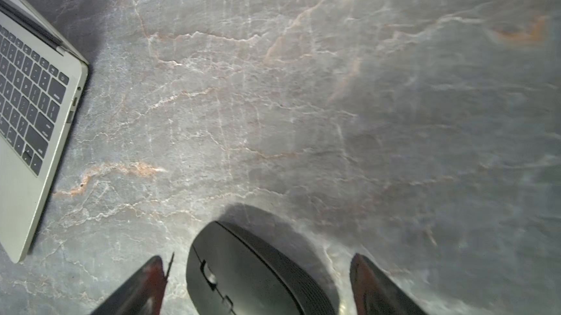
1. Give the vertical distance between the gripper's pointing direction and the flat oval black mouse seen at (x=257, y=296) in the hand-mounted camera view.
down 0.03 m
